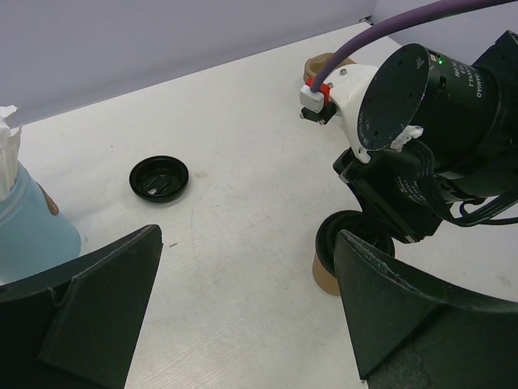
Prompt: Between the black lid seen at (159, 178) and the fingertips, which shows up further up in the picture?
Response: the black lid seen at (159, 178)

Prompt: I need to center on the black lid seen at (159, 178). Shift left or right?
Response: left

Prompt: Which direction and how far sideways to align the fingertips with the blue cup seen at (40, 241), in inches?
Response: 9.7 inches to the left

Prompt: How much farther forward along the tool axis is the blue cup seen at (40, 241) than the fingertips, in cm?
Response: 10.6 centimeters

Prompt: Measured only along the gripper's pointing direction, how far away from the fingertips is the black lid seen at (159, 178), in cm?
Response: 26.3 centimeters

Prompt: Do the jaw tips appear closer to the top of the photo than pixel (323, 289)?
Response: yes

